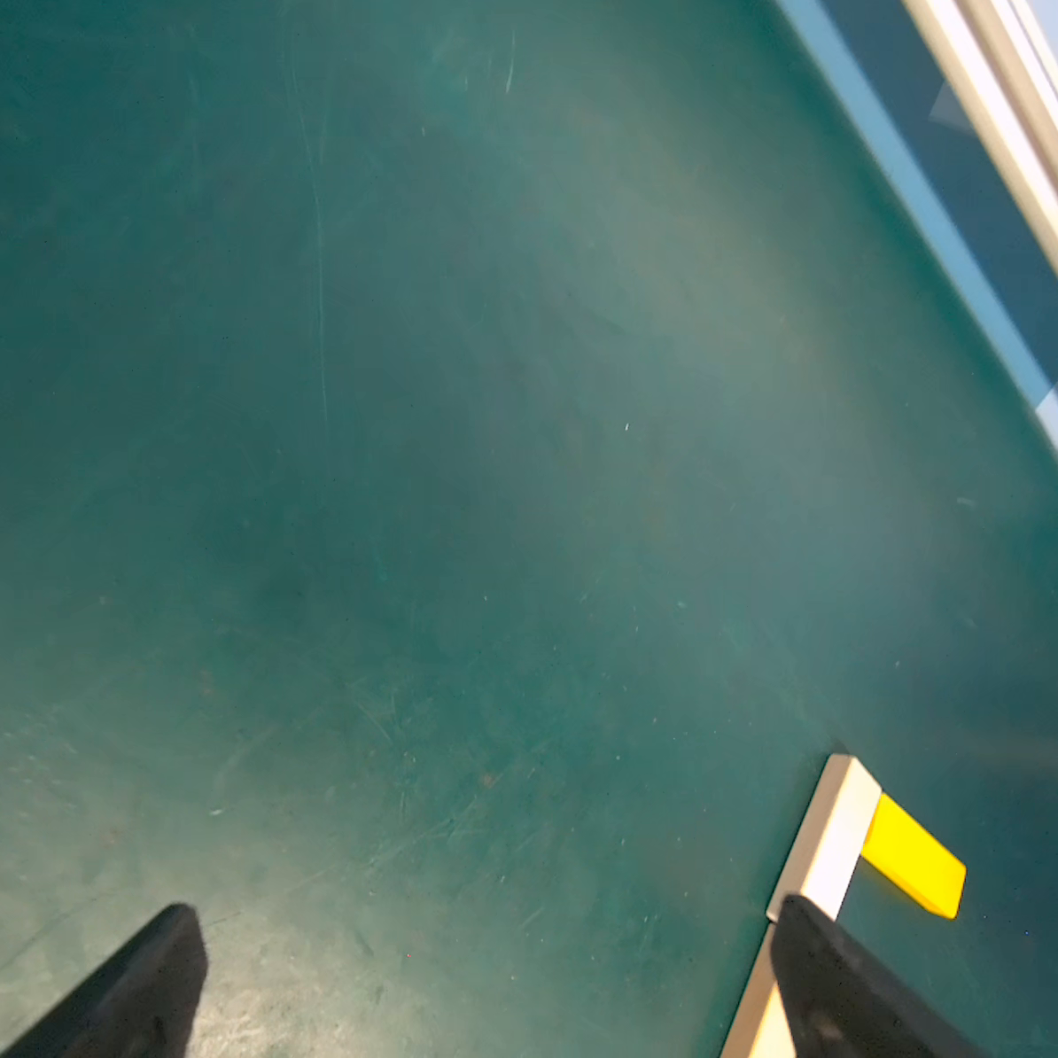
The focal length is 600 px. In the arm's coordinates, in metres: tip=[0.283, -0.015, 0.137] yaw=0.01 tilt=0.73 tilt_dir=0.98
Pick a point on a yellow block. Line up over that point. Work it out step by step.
Yellow block: pixel (900, 849)
Spot straight below the gripper: (327, 742)
Error right in the image ≈ 0.301 m
Error up in the image ≈ -0.075 m
Image right, in the arm's axes = (cos(yaw), sin(yaw)) = (cos(0.01), sin(0.01)) = (1.000, 0.010)
Image up, in the arm's axes = (-sin(yaw), cos(yaw)) = (-0.010, 1.000)
Move = error right × image right + error up × image up = 0.301 × (1.000, 0.010) + (-0.075) × (-0.010, 1.000) = (0.302, -0.072) m
New position = tip + move = (0.283, -0.015) + (0.302, -0.072) = (0.585, -0.087) m
Length of the move = √(0.302² + (-0.072)²) = 0.310 m
Already lined up (within 0.02 m)? 0.310 ≥ 0.02, so no
